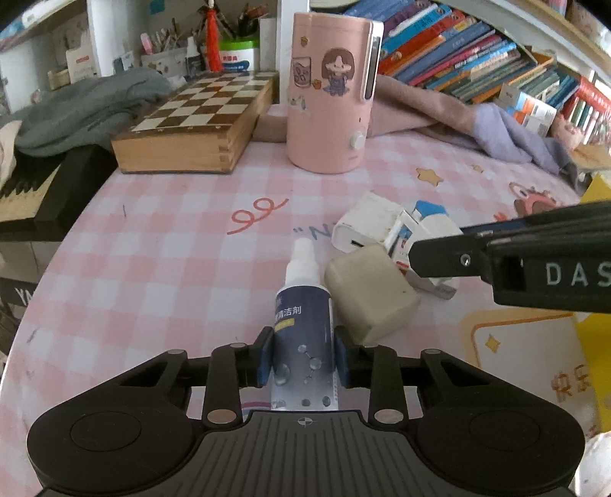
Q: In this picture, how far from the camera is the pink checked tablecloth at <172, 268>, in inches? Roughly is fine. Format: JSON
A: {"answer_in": 8}
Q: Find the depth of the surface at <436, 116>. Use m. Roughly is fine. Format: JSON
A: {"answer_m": 0.34}
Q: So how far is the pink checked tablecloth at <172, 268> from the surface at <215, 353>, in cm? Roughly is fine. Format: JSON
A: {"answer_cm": 13}
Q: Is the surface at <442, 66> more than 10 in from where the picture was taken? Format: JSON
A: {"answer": true}
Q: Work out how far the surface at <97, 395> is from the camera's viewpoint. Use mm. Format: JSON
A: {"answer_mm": 57}
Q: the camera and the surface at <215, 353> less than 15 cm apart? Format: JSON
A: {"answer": true}
